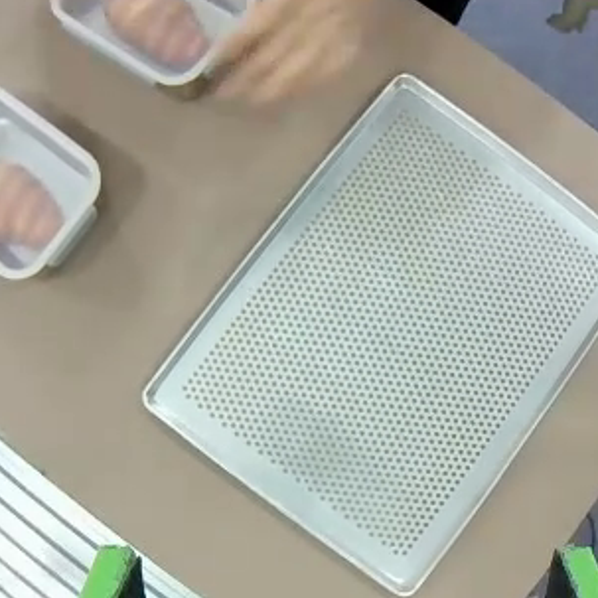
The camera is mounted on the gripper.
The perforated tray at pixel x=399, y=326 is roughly 0.308 meters across.
